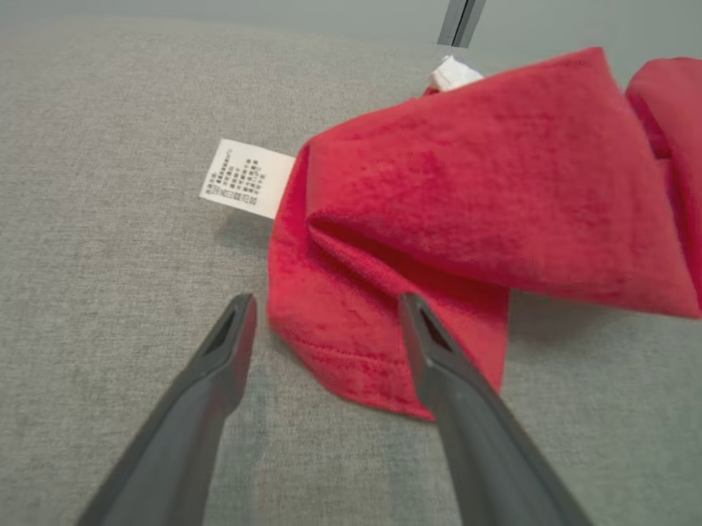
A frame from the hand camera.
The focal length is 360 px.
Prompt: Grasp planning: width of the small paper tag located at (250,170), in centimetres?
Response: The span of the small paper tag located at (250,170) from edge to edge is 3.1 cm.

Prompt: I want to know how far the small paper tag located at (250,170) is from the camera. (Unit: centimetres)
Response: From the viewpoint of this photo, the small paper tag located at (250,170) is 14.0 cm away.

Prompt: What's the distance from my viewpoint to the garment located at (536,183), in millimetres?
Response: Looking through the camera, the garment located at (536,183) is about 109 mm away.

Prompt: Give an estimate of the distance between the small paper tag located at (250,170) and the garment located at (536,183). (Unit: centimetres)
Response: The straight-line distance between the small paper tag located at (250,170) and the garment located at (536,183) is 10.1 cm.

